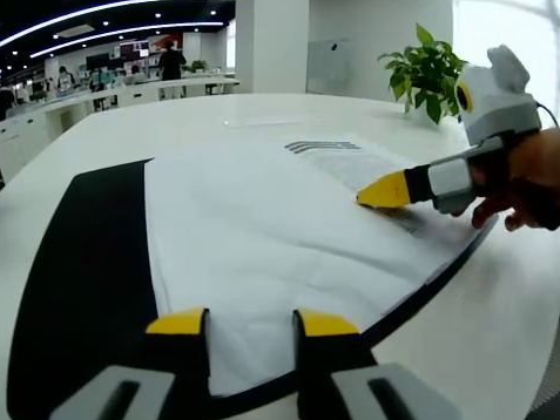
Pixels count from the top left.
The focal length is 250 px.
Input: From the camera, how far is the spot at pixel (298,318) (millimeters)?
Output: 109
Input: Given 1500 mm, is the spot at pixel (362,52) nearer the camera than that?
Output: No
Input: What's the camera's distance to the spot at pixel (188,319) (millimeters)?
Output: 94
